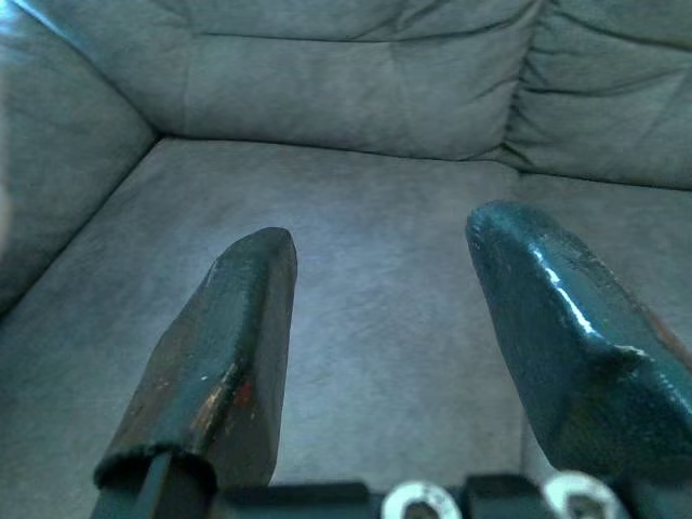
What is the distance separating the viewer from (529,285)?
7.0 centimetres

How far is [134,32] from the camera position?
50.2cm

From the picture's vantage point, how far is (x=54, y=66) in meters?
0.515

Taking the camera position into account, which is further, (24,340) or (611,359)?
(24,340)

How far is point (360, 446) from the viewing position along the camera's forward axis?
0.312 metres

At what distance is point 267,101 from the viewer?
502mm

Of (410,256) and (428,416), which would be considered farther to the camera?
(410,256)

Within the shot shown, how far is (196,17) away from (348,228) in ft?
0.955

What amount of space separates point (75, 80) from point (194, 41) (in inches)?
6.29

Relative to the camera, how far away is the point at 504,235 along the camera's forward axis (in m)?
0.080

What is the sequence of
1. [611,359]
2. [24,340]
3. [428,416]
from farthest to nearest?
[24,340] → [428,416] → [611,359]

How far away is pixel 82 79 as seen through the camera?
0.526 meters

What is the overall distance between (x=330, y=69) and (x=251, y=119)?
0.382 ft

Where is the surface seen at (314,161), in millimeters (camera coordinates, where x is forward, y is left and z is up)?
(513, 39, 109)

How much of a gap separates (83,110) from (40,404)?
339 millimetres

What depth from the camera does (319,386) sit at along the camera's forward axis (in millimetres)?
338

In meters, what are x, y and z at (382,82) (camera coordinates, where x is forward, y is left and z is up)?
(0.469, -0.038, 0.185)

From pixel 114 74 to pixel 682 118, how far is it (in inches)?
25.01

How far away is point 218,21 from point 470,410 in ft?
1.516

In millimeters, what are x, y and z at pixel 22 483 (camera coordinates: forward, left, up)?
(318, 239, -169)

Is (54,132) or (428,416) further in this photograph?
(54,132)

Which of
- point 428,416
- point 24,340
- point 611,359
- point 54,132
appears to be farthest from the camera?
point 54,132

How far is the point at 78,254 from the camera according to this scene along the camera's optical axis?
45.2 cm
